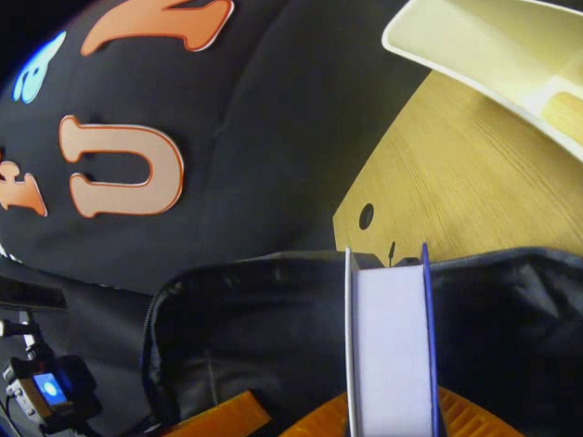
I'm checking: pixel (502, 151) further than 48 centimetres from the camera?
No.
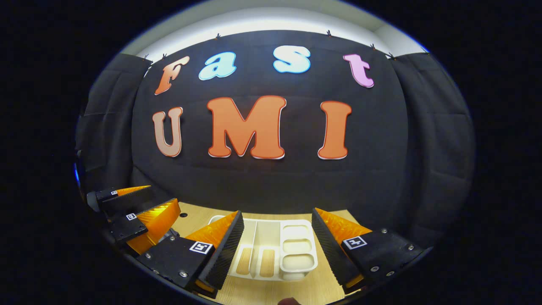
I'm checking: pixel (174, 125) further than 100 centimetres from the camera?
No.
